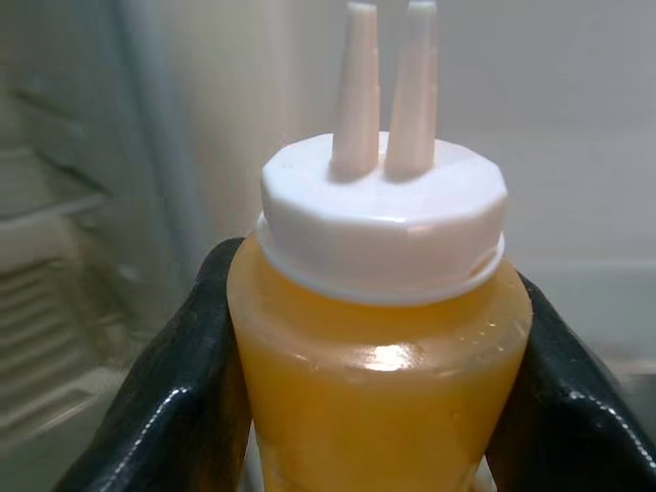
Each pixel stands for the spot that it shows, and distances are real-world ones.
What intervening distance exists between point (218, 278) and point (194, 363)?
18mm

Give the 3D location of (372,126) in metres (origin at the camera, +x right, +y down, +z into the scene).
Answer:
(0.007, -0.017, 0.060)

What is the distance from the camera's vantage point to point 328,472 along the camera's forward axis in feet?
0.21

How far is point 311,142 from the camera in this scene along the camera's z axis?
71mm

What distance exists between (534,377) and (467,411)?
0.01 metres

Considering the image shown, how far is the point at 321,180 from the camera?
5.9 cm

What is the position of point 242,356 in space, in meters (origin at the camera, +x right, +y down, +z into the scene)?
(-0.013, 0.017, 0.062)

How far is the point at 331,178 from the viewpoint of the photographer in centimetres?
6.0

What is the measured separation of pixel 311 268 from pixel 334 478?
3.5 cm

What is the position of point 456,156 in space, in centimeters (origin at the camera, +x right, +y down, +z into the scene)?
(2.0, -1.3, 6.4)

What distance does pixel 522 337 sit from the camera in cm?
6.0

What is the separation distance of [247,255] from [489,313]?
0.04m

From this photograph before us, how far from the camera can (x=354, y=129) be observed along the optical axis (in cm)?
6.0

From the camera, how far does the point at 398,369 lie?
0.05m

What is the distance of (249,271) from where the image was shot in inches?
2.53

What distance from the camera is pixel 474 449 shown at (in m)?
0.06

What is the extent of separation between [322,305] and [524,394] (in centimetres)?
3.3
